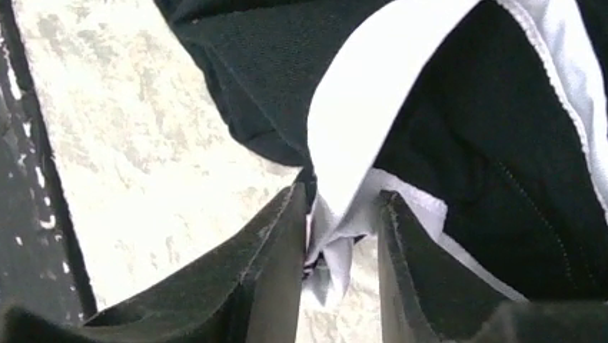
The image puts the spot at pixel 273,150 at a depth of 206 millimeters.
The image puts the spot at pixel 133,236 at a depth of 264 millimeters.
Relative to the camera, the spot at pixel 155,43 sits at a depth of 224 millimeters.
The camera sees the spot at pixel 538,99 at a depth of 143 millimeters.
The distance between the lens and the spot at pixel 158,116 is 235 millimeters.
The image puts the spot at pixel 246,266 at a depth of 97 millimeters.
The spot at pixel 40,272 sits 304 millimeters from the camera.
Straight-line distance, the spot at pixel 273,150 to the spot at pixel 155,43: 61 millimeters.
